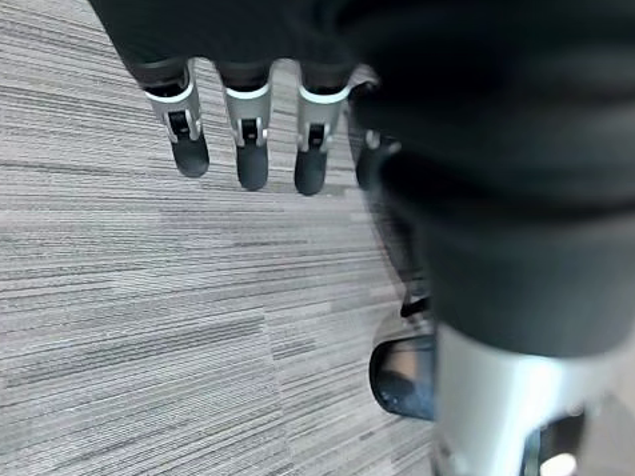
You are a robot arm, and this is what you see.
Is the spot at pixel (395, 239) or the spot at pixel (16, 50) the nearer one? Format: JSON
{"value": "spot at pixel (16, 50)"}

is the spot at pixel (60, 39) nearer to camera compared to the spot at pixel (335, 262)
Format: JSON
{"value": true}

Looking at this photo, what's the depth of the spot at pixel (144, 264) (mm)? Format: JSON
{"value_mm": 627}

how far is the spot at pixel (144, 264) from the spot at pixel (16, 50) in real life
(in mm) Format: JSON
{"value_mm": 341}

